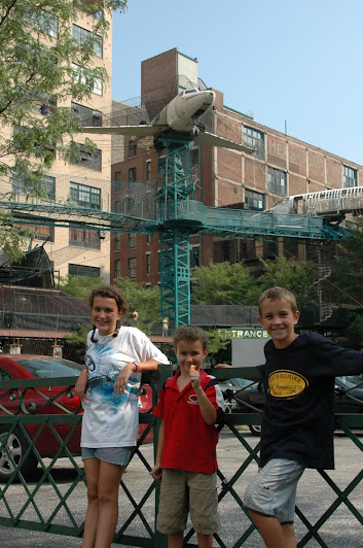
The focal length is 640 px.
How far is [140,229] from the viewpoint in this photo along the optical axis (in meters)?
39.5

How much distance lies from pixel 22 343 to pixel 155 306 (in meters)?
21.7

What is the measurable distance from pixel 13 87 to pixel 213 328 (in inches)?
1153

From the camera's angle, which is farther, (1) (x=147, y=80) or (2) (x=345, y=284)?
(1) (x=147, y=80)

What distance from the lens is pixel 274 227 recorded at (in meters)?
43.0

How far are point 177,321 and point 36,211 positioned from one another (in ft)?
34.5

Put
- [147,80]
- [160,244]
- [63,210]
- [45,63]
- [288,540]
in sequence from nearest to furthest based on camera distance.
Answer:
[288,540] < [45,63] < [63,210] < [160,244] < [147,80]

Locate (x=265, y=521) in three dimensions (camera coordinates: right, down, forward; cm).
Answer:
(42, 124, 319)

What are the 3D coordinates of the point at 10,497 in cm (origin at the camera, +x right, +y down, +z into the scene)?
(-190, 248, 712)

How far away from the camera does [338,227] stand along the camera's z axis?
154 feet

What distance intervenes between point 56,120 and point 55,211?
24259mm

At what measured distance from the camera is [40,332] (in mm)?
29032

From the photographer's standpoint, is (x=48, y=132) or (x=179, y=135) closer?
(x=48, y=132)

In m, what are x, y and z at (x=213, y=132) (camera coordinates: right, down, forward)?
(3.11, -13.78, 62.72)

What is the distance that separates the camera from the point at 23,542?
17.0 ft

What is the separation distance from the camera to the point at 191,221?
1530 inches

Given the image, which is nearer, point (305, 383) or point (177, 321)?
point (305, 383)

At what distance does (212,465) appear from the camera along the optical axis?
12.1 ft

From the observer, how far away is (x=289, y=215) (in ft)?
144

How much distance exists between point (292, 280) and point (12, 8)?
38.8 m

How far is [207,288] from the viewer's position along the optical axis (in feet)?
178

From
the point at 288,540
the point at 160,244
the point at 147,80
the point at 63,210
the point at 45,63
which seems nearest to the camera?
the point at 288,540

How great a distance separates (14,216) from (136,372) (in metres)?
32.5
